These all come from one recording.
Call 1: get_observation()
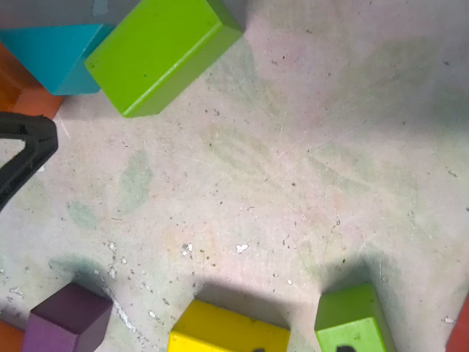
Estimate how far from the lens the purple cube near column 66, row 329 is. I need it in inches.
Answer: 8.3
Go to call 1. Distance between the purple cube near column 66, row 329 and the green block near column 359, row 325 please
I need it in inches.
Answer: 6.0
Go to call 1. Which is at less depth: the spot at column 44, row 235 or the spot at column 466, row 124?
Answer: spot at column 466, row 124
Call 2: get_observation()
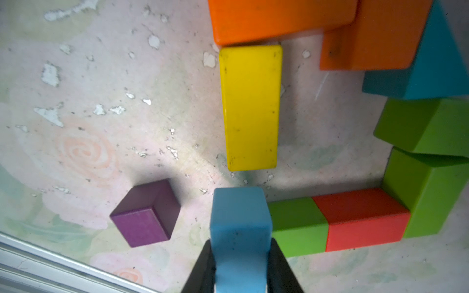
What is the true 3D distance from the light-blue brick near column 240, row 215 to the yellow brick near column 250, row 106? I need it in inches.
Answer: 2.0
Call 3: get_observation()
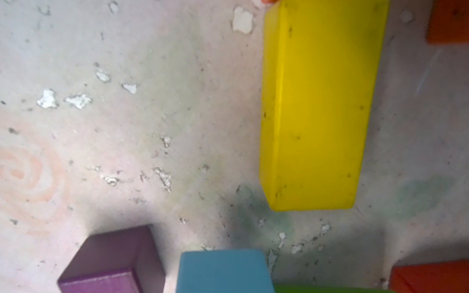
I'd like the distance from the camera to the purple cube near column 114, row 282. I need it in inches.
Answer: 3.6
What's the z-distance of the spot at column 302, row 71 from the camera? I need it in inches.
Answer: 3.2
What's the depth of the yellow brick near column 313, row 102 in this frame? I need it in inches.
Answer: 3.3
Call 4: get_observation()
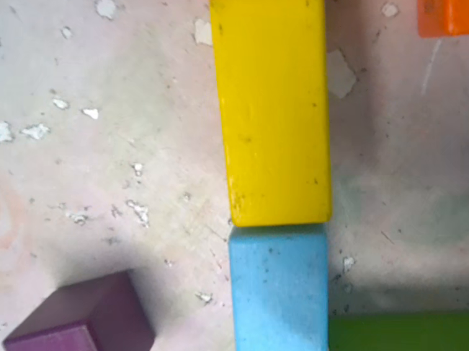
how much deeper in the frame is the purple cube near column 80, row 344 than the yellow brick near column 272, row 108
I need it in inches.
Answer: 1.1
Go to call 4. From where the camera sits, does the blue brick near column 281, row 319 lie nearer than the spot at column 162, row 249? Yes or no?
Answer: Yes
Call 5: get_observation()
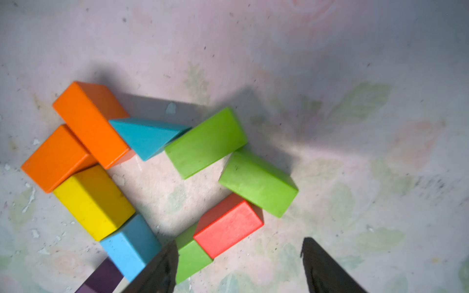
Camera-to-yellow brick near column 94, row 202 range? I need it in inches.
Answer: 5.8
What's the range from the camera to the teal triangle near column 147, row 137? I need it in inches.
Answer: 5.1
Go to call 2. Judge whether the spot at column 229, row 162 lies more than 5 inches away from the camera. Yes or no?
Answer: No
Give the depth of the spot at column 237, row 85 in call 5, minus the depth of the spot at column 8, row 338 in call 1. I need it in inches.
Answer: -4.3
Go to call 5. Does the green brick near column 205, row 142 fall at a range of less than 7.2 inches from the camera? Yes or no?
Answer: Yes
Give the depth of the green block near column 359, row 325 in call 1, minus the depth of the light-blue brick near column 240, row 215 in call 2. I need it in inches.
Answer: 3.1
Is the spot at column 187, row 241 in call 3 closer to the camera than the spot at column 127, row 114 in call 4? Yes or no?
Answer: Yes
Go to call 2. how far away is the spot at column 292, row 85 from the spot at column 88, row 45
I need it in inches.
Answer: 4.6
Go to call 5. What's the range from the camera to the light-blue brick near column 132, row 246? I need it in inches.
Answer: 6.2
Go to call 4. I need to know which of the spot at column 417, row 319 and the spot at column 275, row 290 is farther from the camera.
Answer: spot at column 417, row 319
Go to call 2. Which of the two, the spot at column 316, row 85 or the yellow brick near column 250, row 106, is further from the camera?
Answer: spot at column 316, row 85
